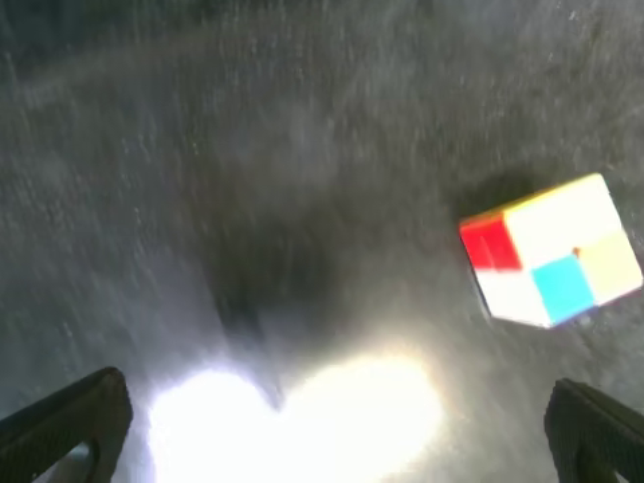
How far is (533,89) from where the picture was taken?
0.244m

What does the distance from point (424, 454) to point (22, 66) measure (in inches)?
10.90

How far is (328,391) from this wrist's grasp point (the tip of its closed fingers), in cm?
12.8

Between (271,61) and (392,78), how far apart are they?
0.212 ft

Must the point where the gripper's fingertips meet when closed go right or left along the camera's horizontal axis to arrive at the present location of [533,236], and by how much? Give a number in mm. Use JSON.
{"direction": "right", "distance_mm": 86}

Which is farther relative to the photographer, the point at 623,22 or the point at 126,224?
the point at 623,22

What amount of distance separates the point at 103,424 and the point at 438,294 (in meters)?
0.176

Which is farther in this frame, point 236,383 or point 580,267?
point 236,383

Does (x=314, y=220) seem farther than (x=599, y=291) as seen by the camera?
Yes

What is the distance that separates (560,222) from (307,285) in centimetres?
12.0

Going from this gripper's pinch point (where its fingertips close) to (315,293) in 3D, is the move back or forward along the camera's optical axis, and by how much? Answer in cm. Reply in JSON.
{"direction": "forward", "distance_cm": 12.4}

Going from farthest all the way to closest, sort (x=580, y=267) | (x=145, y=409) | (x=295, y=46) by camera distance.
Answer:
(x=295, y=46) → (x=145, y=409) → (x=580, y=267)

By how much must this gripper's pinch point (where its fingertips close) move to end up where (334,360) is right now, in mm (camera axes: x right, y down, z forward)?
(3, 29, 122)

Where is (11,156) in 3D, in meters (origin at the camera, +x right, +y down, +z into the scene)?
(-0.148, -0.041, 0.215)

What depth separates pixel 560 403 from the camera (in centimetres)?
8.8

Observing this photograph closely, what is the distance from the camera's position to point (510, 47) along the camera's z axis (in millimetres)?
244

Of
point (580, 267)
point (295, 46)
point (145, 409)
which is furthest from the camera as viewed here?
point (295, 46)

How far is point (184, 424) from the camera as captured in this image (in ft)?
0.697

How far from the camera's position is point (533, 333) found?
0.232 metres

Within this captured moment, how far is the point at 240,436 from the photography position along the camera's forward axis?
0.214 m

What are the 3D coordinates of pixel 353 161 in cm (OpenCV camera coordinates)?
(1.7, -4.2, 23.1)

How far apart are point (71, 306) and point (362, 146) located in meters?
0.163

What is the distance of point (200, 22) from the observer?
0.749 ft

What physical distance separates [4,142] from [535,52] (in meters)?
0.282

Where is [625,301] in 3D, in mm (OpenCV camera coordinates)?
(171, 34, 239)

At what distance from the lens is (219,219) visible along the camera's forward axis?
22.2 cm

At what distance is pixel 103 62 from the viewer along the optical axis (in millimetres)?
222
